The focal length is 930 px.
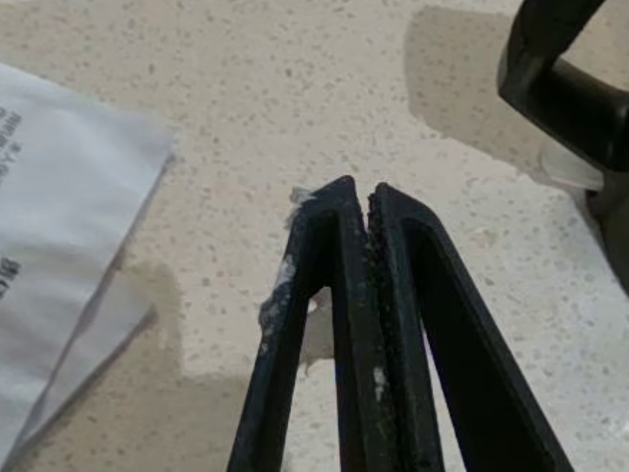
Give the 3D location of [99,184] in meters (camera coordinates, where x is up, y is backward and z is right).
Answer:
(0.023, -0.401, -0.095)

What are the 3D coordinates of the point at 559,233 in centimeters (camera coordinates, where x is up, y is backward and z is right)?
(0.1, -39.8, 10.3)

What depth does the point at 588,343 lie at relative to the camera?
379 millimetres

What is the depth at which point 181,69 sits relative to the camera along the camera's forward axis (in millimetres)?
427

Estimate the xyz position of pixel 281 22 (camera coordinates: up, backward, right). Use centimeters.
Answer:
(10.1, -43.7, -1.7)

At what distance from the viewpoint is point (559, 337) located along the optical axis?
0.380 metres

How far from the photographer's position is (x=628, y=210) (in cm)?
36.5

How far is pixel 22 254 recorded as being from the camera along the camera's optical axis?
1.273 feet

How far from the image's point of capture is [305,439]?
1.166ft

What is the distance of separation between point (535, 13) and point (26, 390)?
23.9cm

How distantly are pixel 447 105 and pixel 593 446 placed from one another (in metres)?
0.160

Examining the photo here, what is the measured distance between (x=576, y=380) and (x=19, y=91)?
0.275 metres

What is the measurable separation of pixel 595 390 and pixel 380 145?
0.138 metres

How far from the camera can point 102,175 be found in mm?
402

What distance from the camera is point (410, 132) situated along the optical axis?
0.415m

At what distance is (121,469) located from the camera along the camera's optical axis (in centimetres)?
35.9

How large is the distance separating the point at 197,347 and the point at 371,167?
0.365 ft
